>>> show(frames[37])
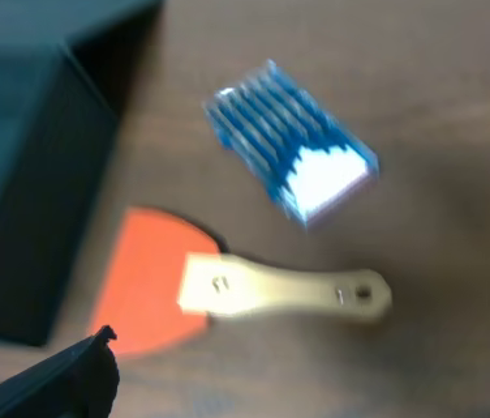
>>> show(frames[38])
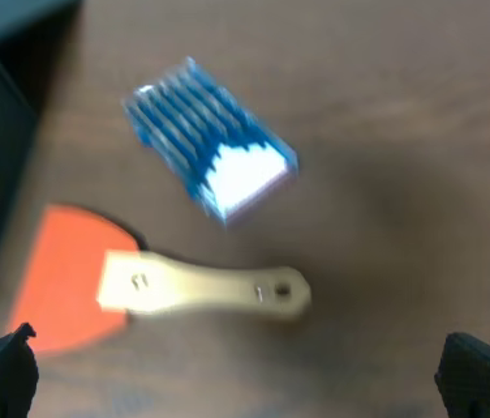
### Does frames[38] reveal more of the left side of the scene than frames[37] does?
no

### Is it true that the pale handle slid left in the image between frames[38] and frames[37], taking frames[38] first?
no

